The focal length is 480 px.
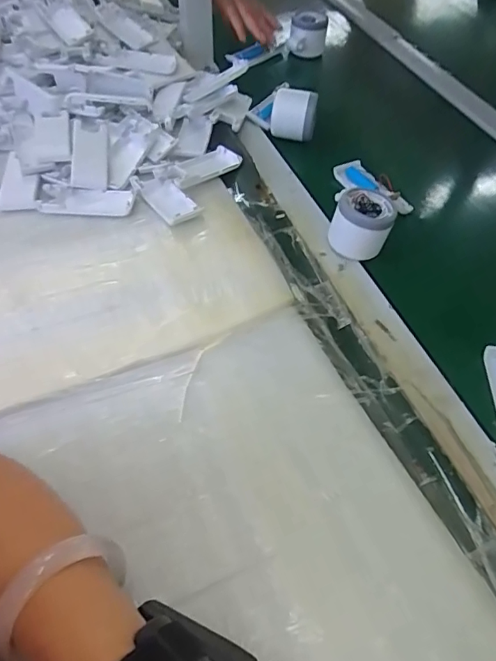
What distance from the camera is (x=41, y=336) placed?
42.3cm

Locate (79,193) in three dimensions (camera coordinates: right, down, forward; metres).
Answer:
(-0.187, -0.152, 0.536)

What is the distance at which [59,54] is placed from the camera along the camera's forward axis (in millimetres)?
663

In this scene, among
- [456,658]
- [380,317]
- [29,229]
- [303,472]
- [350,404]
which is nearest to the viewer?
[456,658]

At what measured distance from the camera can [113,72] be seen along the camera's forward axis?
0.622 metres

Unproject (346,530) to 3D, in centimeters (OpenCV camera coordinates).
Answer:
(6.8, 13.9, 33.5)

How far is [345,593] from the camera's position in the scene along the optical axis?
0.315m

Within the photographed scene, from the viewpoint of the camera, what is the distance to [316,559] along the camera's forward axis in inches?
12.87

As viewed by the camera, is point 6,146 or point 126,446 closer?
point 126,446

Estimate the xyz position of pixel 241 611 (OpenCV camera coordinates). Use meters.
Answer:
(-0.004, 0.180, 0.310)

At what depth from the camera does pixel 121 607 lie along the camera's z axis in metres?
0.267

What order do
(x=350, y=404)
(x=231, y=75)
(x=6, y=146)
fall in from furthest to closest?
(x=231, y=75)
(x=6, y=146)
(x=350, y=404)

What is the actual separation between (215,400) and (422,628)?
21.0 centimetres

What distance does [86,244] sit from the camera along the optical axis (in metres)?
0.492

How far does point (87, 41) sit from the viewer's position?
0.656 meters

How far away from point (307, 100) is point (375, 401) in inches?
15.97

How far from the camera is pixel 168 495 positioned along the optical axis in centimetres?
35.0

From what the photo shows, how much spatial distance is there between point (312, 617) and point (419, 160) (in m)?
1.125

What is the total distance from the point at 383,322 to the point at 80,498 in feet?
0.984

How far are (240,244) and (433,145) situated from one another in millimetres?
871

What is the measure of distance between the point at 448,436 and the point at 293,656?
0.197 meters

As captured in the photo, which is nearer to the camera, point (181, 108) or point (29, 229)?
point (29, 229)

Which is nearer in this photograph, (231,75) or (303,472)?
(303,472)
